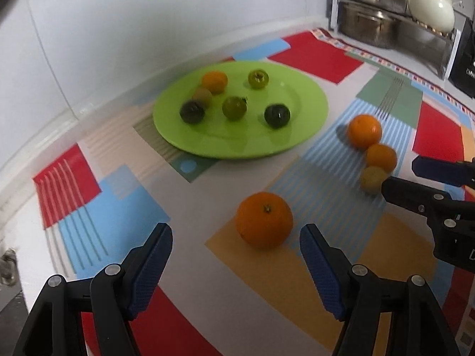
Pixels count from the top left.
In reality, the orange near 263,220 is 3.9 cm wide.
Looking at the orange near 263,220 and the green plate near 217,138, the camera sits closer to the orange.
